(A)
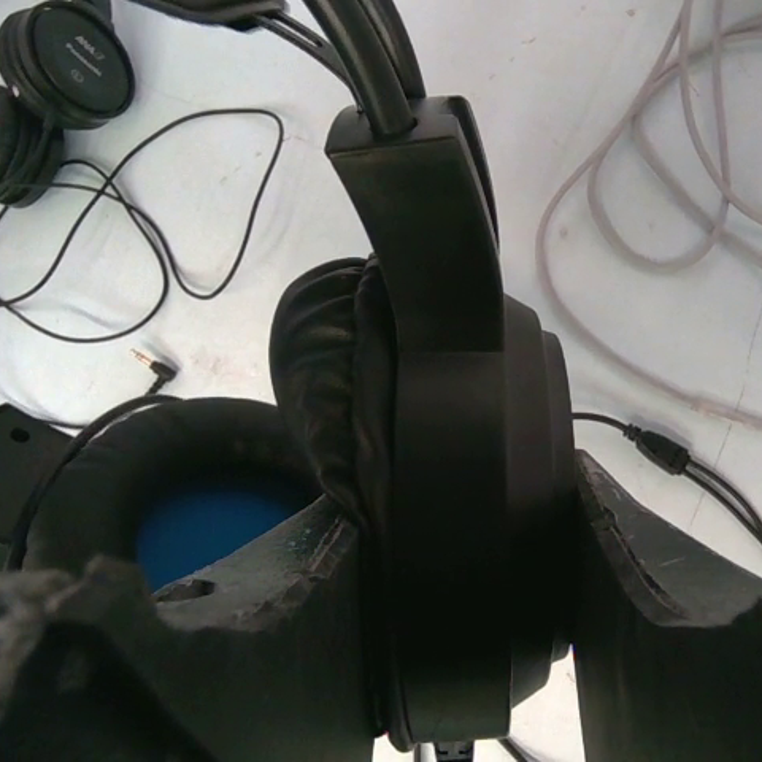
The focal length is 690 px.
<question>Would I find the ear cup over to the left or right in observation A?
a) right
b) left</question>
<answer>b) left</answer>
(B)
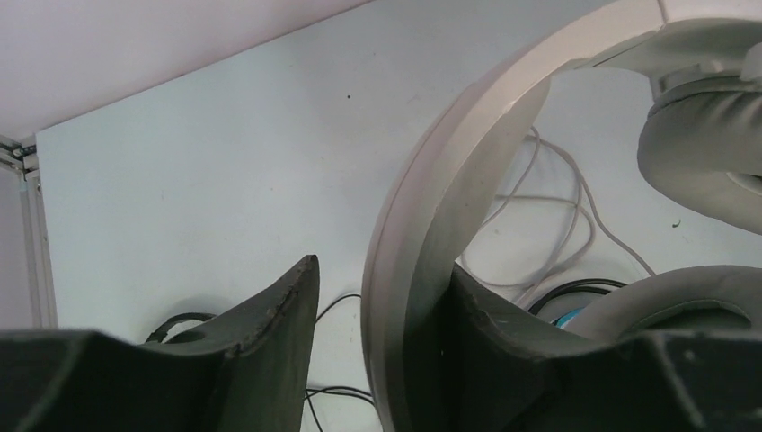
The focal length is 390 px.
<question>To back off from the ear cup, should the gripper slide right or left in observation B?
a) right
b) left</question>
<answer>b) left</answer>
